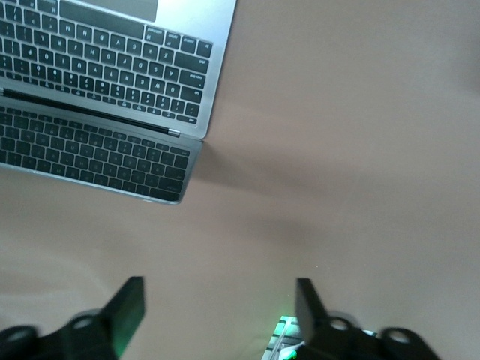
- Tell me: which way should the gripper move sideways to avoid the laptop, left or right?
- right
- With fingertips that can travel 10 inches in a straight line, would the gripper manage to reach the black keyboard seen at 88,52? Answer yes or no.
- no
